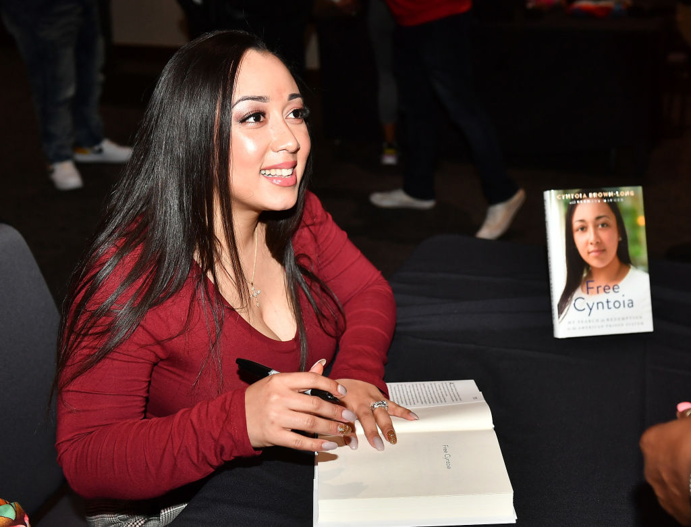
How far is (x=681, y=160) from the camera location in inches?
169

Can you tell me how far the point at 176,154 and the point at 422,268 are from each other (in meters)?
0.73

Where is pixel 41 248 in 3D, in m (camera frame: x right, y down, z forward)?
(-1.44, -0.07, 3.34)

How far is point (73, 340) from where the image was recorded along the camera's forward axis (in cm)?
104

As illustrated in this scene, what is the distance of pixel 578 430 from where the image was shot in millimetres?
1090

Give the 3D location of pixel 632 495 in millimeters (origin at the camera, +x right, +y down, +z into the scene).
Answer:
(387, 312, 953)

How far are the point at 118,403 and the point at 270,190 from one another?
16.1 inches

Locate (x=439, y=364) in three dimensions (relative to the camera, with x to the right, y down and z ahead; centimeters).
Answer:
(17, 18, 128)

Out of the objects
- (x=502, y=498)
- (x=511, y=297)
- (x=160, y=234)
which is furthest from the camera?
(x=511, y=297)

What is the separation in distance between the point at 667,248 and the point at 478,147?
98 centimetres

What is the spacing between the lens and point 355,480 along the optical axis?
3.09 ft

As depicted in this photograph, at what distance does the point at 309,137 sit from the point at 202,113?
0.82ft

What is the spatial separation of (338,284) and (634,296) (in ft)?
1.92

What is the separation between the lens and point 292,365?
1.28 meters

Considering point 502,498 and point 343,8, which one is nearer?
point 502,498

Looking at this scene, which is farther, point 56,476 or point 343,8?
point 343,8

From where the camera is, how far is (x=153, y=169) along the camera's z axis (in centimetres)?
112

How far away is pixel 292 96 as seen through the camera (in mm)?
1179

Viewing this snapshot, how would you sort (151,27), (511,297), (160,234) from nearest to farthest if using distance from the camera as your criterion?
(160,234) → (511,297) → (151,27)

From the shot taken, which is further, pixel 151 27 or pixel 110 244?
pixel 151 27

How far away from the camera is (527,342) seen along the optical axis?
1.34 meters

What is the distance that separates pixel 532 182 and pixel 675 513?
11.4ft

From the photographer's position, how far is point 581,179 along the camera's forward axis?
4.07 m
